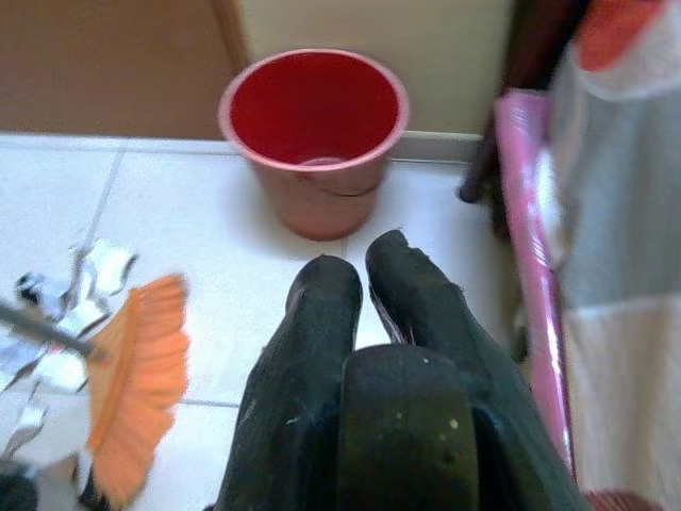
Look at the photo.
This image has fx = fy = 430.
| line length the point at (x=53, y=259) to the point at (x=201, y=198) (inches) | 12.1 |
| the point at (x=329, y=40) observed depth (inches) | 28.4 |
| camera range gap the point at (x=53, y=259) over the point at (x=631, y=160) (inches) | 18.4 |
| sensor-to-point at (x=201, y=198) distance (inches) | 35.3 |
